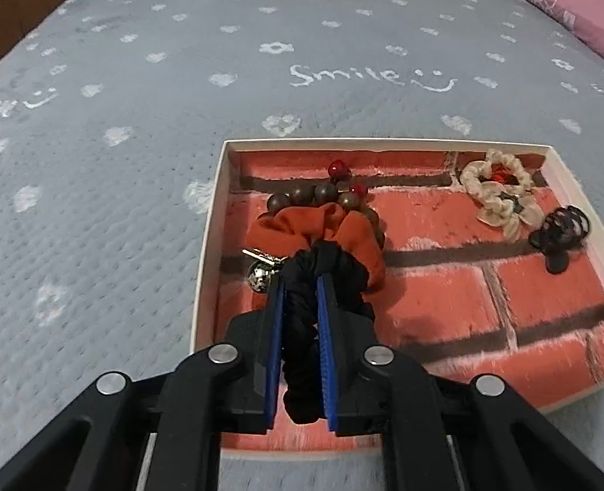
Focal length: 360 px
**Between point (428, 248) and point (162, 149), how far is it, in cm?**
27.3cm or so.

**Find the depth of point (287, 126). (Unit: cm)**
The depth is 36.7cm.

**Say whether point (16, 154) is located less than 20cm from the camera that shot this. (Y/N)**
N

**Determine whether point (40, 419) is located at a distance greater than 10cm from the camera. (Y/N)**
Y

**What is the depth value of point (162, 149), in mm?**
344mm or so.

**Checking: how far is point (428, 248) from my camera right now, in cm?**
27.1cm or so.

